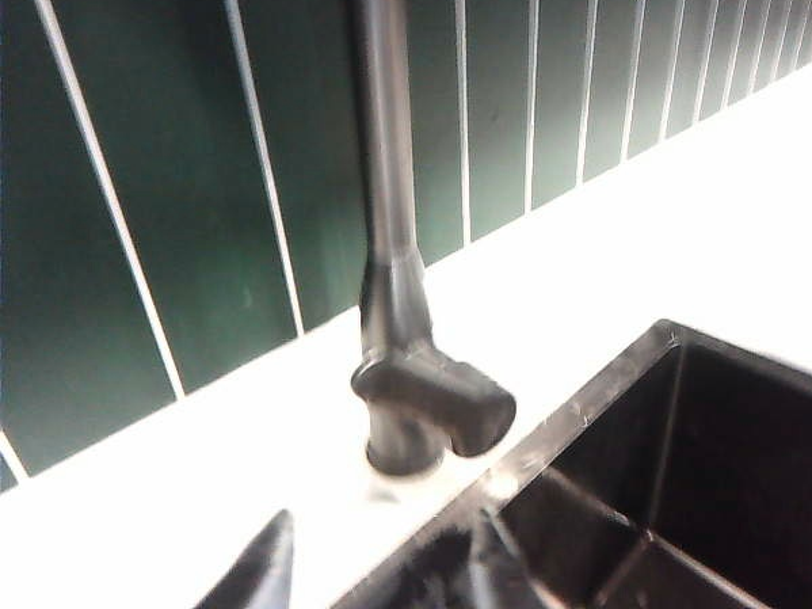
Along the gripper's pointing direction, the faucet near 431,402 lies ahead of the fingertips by 0.135 m.
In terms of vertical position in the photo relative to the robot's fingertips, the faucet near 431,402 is further up.
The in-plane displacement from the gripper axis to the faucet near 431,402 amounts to 0.002 m to the right and 0.087 m down.
